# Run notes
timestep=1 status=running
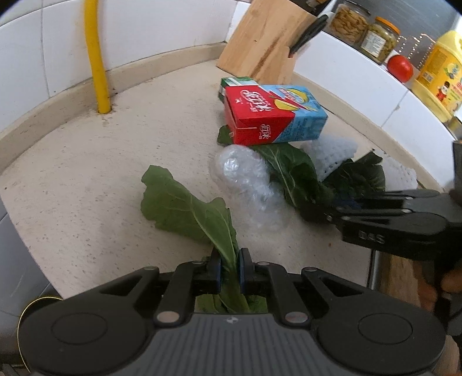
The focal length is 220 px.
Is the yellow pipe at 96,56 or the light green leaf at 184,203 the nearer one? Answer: The light green leaf.
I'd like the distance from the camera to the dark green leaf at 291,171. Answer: 216 mm.
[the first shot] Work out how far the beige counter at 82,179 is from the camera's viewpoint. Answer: 188 mm.
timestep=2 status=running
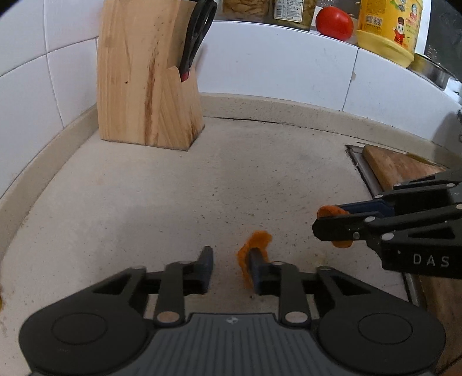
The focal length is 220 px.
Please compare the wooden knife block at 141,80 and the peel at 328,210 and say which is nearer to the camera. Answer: The peel.
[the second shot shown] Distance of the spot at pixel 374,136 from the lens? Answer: 342 mm.
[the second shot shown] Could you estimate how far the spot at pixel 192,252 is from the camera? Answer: 178 mm.
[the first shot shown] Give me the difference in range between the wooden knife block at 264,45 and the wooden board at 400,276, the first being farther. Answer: 161 mm.
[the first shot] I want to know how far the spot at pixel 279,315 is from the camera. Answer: 59 mm.
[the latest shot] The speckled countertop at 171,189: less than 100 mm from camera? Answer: Nope.
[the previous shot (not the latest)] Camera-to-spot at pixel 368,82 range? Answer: 381 mm.
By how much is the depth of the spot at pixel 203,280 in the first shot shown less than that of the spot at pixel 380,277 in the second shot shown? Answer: 71 mm.
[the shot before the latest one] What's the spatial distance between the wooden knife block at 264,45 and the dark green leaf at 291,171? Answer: 288 mm.
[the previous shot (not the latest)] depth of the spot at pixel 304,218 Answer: 232 mm.
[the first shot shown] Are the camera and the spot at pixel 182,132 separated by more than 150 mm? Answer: Yep.
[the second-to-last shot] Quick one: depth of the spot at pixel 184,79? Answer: 367 mm.
